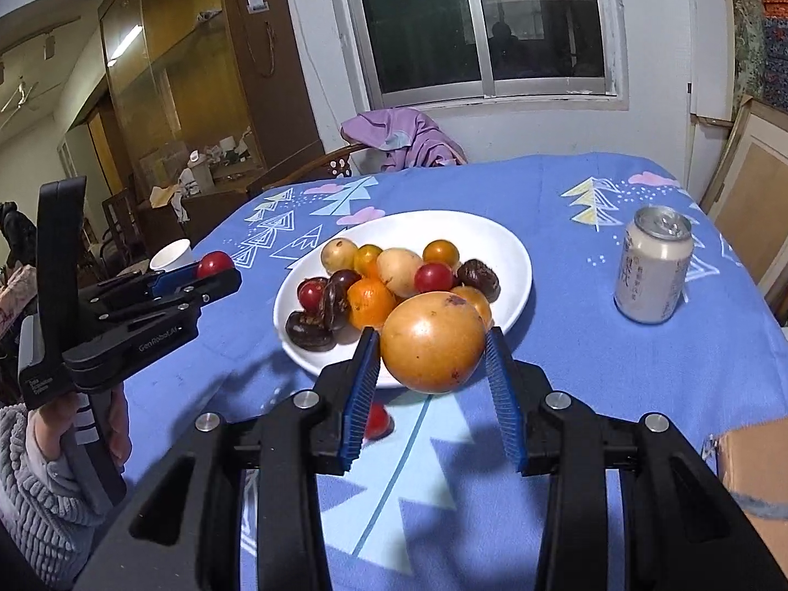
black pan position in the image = Not in view.
